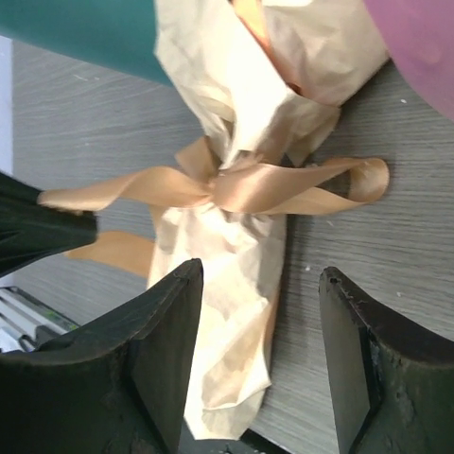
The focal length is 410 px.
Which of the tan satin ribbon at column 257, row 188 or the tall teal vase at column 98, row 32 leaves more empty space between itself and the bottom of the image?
the tall teal vase

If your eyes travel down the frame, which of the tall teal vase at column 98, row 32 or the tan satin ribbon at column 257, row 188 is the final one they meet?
the tan satin ribbon

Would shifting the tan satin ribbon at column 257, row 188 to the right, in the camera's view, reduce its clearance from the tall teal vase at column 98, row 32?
no

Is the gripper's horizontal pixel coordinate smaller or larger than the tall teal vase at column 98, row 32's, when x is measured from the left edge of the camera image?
larger

